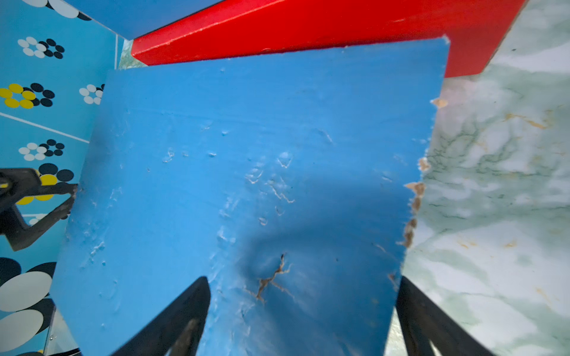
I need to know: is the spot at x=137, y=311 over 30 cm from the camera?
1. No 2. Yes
1.
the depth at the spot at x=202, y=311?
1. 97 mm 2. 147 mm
1.
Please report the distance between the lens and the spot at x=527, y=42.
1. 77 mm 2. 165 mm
2.
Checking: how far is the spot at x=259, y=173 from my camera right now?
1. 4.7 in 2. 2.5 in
1.
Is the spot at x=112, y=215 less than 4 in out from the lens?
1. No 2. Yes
1.
